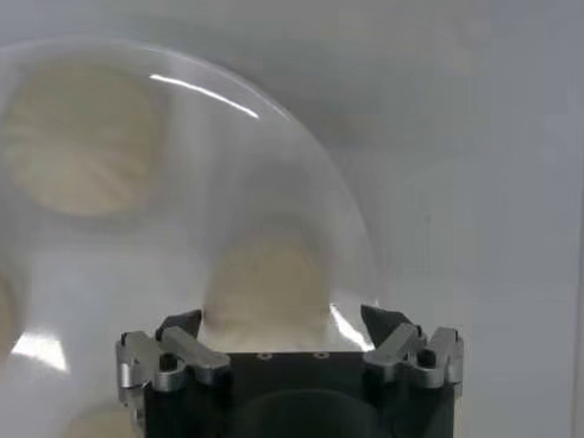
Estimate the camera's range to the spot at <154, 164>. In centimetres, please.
22.6
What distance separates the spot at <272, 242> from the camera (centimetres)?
24.7
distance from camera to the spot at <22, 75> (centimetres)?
19.3
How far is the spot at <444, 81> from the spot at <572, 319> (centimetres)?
22.7
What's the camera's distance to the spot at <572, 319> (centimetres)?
34.0
